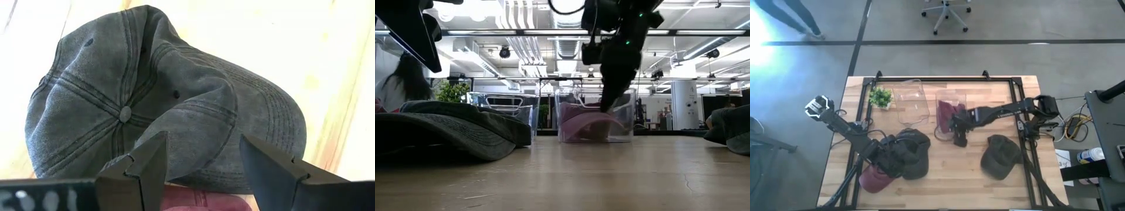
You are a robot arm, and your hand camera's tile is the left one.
how much further forward from fingertips to the faded grey stitched cap located at (x=146, y=93)
No need to be exact. -> 7 centimetres
is the gripper right of the faded grey stitched cap located at (x=146, y=93) -> yes
